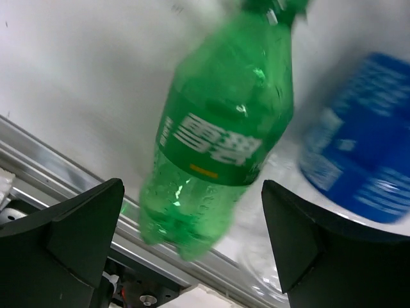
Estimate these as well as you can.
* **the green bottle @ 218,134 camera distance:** 4.2 inches.
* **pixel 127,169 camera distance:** 7.7 inches.
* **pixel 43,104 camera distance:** 6.6 inches.
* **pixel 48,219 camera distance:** 3.3 inches.
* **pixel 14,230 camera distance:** 2.8 inches.
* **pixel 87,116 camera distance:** 6.7 inches.
